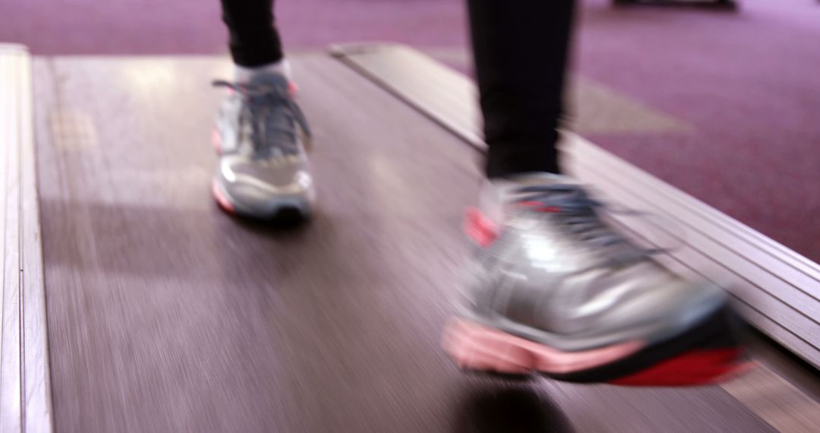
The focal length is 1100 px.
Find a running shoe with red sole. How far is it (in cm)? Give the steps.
Pixel: (581, 297)
Opposite edges: (472, 255), (745, 366)
Span in pixels = sqrt((745 - 472)**2 + (366 - 255)**2) = 295 px
Real span ~ 24.0 cm
Depth = focal length * real span / span in pixels = 1100 * 24.0 / 295 = 89.5 cm
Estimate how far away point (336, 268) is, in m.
1.193
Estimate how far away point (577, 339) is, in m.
0.870
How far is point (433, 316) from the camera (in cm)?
109.7
